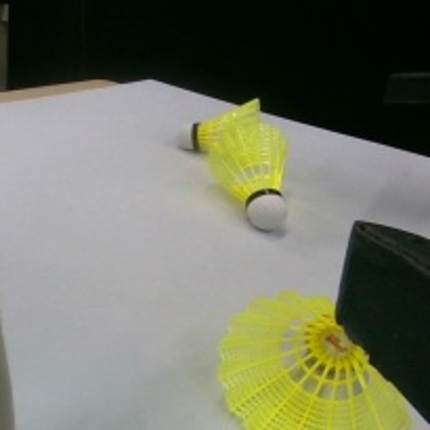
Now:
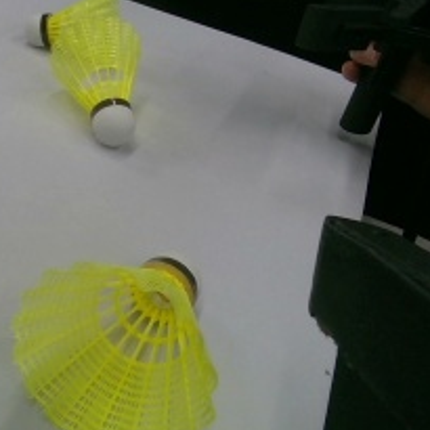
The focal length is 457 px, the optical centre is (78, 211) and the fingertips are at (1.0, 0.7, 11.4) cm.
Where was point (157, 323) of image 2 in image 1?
[333, 369]
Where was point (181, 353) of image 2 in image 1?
[363, 389]
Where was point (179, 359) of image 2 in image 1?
[362, 394]
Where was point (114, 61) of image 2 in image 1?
[266, 159]
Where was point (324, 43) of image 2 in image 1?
out of view
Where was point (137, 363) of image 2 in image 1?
[319, 399]
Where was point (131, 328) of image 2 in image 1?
[309, 370]
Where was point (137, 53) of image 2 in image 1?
[284, 153]
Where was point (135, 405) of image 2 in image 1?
out of view
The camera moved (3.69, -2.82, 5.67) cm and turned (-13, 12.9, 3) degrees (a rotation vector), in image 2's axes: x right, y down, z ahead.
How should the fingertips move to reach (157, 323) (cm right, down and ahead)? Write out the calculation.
Same point in image 1: (333, 369)
Lens distortion: small
Corrected for the turn = (333, 369) rotated by (13, -12.9, -3) degrees = (207, 241)
Parallax in y = 241 − 323 = -82 px
Pixels from centre = 241 − 211 = 30 px
Depth = (focal length × move down − pixels from centre × move ahead) / parallax = (457 × (-2.82) − 30 × 5.67) / (-82) = (-1288.74 − 170.1) / (-82) = -1458.84 / (-82) = 17.8 cm
Right of the camera = (x − centre x) × depth / focal length = (157 − 78) × 17.8 / 457 = 3.1 cm
Down from the camera = (y − centre y) × depth / focal length = (323 − 211) × 17.8 / 457 = 4.4 cm
From the fingertips = (right, down, depth) − fingertips = (3.1, 4.4, 17.8) − (1.0, 0.7, 11.4) = (2.1, 3.7, 6.4) cm
Is that point where the fingertips would close? no
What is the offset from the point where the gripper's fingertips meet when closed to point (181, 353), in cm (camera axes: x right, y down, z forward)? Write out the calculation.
Same point in image 1: (363, 389)
Lens distortion: small
Corrected for the turn = (363, 389) rotated by (13, -12.9, -3) degrees = (230, 255)
Parallax in y = 255 − 353 = -98 px
Pixels from centre = 255 − 211 = 44 px
Depth = (focal length × move down − pixels from centre × move ahead) / parallax = (457 × (-2.82) − 44 × 5.67) / (-98) = (-1288.74 − 249.48) / (-98) = -1538.22 / (-98) = 15.7 cm
Right of the camera = (x − centre x) × depth / focal length = (181 − 78) × 15.7 / 457 = 3.5 cm
Down from the camera = (y − centre y) × depth / focal length = (353 − 211) × 15.7 / 457 = 4.9 cm
From the fingertips = (right, down, depth) − fingertips = (3.5, 4.9, 15.7) − (1.0, 0.7, 11.4) = (2.5, 4.2, 4.3) cm
Is that point where the fingertips would close? no
